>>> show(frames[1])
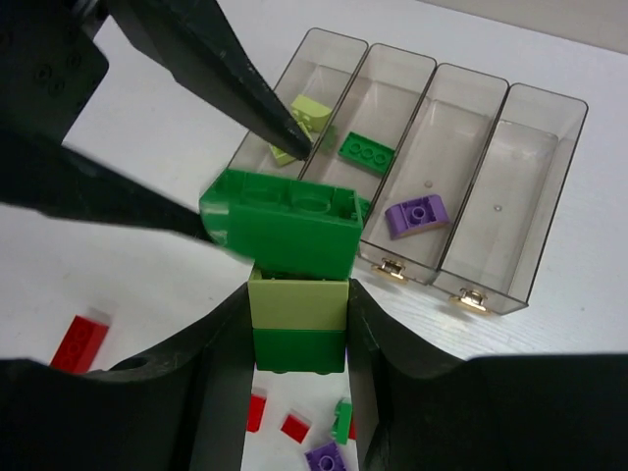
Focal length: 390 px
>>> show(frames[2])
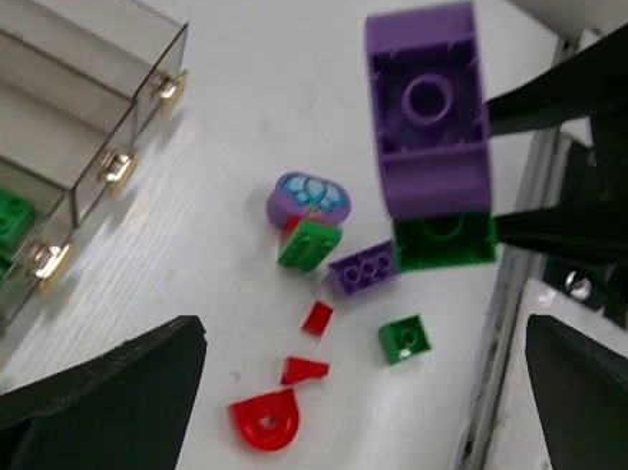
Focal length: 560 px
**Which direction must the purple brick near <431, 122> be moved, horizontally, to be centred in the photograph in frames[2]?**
left

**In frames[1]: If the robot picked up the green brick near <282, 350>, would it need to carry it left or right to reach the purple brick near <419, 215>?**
right

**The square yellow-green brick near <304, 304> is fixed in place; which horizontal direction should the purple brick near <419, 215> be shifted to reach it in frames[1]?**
left

